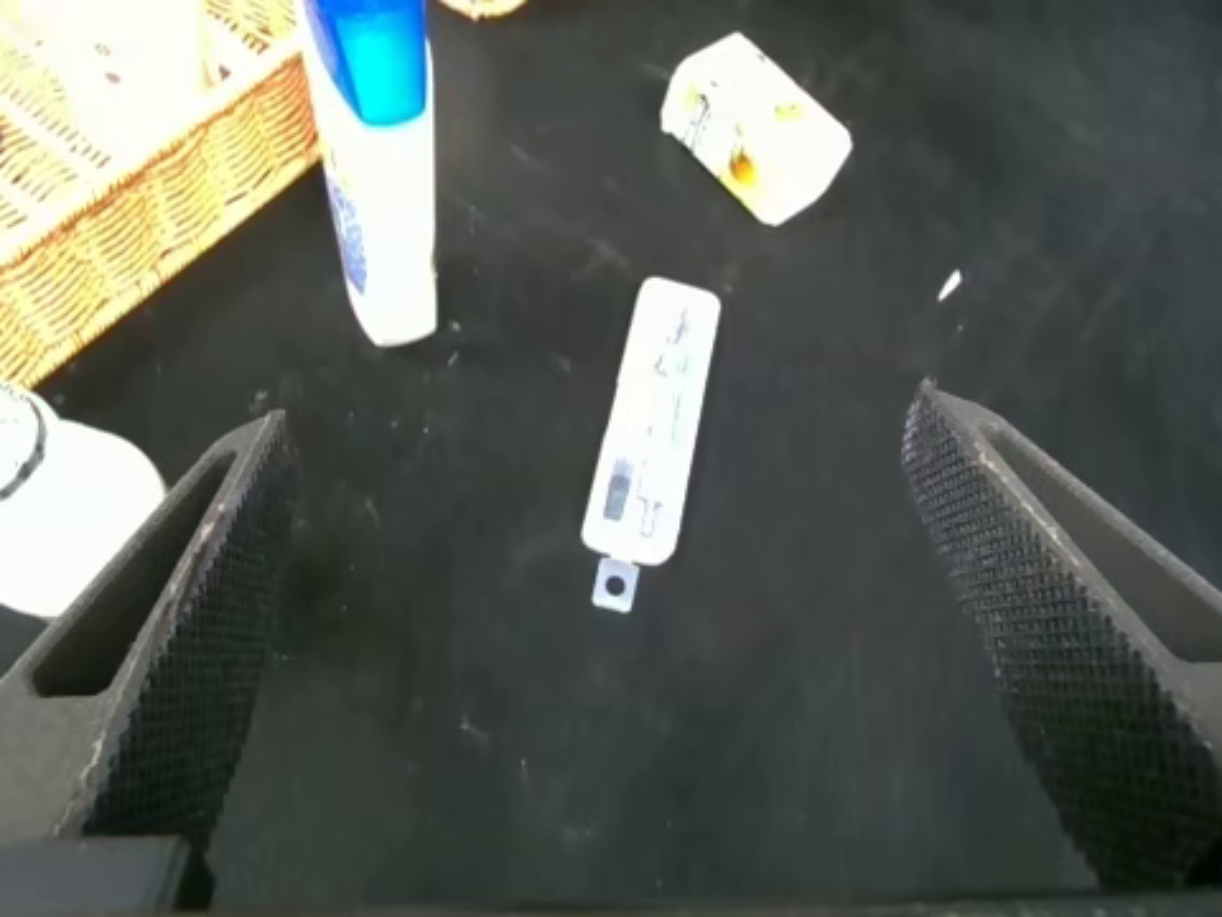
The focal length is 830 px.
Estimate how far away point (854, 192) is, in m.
0.408
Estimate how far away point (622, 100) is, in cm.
41.7
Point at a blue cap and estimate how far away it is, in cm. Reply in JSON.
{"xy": [365, 75], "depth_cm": 22.0}
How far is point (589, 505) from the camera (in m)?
0.325
